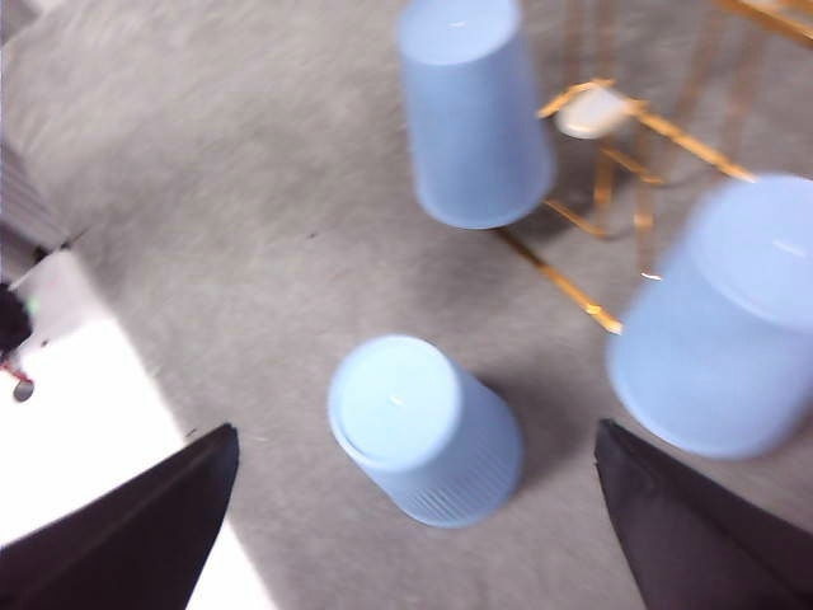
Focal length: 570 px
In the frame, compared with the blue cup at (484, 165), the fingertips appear lower.
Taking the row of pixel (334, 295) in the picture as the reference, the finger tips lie below it.
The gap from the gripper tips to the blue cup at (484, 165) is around 20.3 centimetres.
